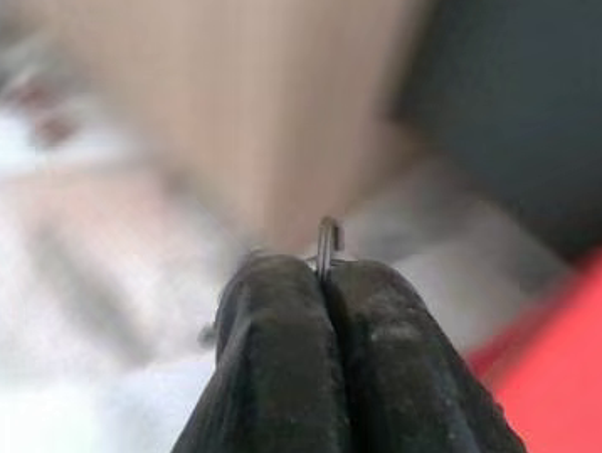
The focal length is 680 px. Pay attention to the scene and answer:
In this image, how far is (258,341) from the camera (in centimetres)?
6.6

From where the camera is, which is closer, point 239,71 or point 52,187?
point 239,71

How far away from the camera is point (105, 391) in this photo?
2.518 feet

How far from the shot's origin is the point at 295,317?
2.78 inches

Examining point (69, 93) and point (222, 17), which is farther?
point (69, 93)

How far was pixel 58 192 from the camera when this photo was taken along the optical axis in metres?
0.901

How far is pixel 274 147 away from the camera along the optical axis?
632mm

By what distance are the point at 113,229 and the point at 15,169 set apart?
0.164m

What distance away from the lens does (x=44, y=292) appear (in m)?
0.825

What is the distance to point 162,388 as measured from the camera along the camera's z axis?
77.9 centimetres

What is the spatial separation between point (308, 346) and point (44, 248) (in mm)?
855

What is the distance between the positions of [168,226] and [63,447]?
0.307 m

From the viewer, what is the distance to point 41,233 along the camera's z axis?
2.843 ft

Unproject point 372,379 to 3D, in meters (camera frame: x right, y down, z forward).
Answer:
(0.007, 0.015, 0.065)

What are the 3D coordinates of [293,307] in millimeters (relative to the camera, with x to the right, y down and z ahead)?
(-1, 9, 73)

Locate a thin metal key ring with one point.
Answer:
(325, 234)

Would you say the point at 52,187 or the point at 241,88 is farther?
the point at 52,187

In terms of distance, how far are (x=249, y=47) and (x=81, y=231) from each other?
0.428 metres
